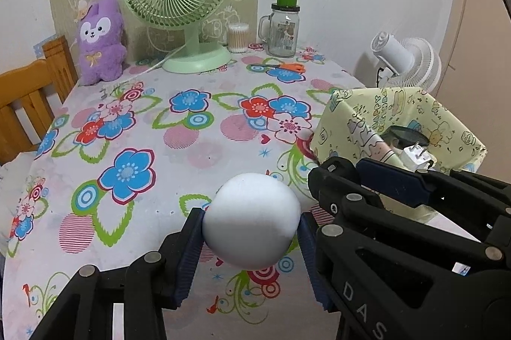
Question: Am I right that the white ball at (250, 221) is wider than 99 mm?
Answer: No.

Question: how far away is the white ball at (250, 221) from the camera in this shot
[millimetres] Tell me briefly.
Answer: About 104 mm.

